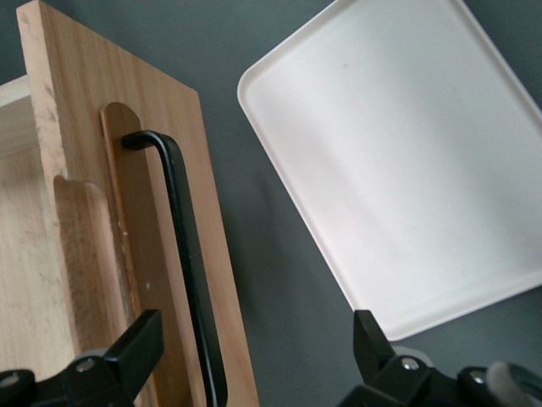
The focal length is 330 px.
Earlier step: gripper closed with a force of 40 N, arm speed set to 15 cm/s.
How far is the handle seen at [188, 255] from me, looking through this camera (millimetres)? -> 171 millimetres
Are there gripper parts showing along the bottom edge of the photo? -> Yes, gripper parts show along the bottom edge.
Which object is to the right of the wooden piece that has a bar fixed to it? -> The white tray is to the right of the wooden piece.
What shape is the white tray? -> The white tray is a rectangle with rounded corners.
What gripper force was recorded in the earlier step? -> 40 N
